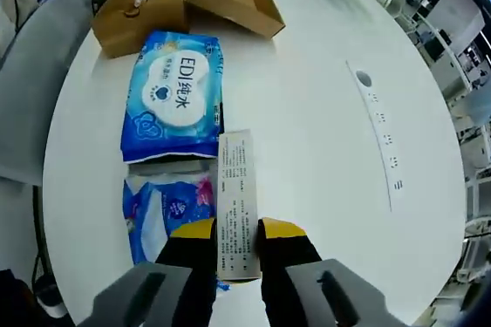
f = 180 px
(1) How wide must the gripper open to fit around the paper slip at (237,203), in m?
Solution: 0.025 meters
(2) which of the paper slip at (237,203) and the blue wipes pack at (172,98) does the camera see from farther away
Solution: the blue wipes pack
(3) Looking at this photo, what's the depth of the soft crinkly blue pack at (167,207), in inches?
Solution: 5.3 inches
